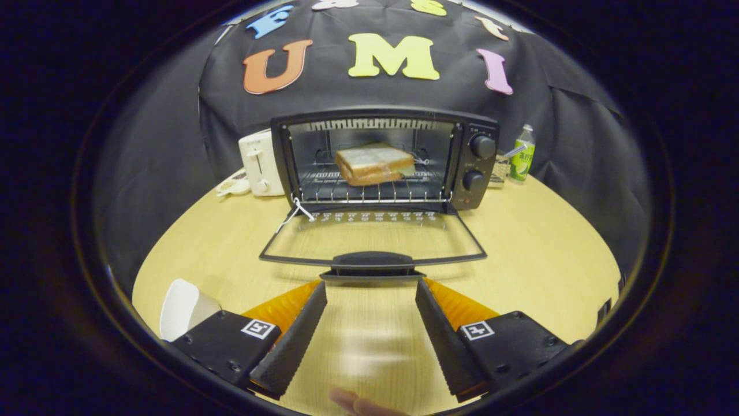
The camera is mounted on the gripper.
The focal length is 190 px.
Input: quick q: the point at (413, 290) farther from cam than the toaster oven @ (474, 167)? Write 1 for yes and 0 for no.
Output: 0
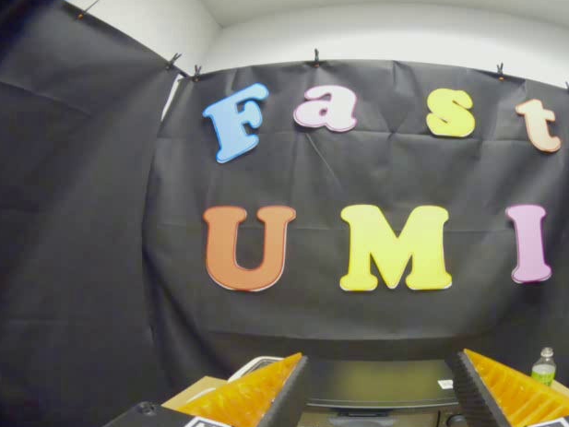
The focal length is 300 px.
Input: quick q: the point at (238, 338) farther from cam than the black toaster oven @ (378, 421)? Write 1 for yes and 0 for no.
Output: 1
